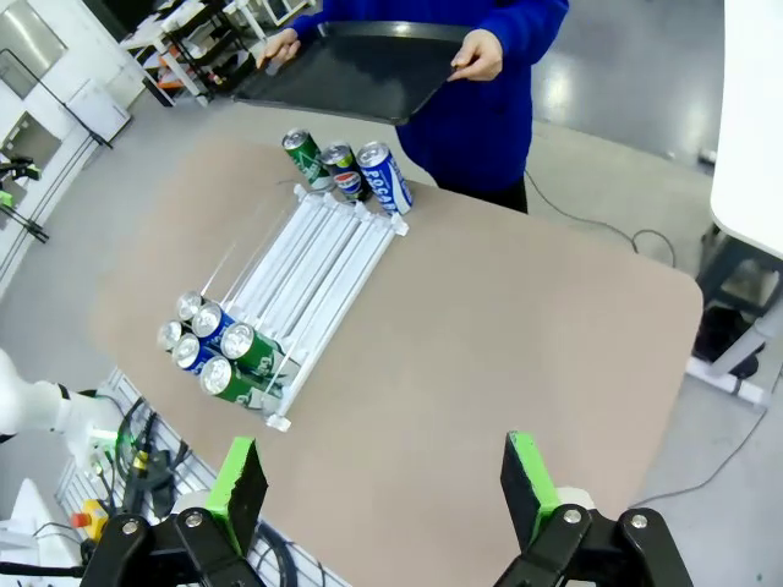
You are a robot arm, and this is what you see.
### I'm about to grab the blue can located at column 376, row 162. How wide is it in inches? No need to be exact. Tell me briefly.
I'd put it at 2 inches.

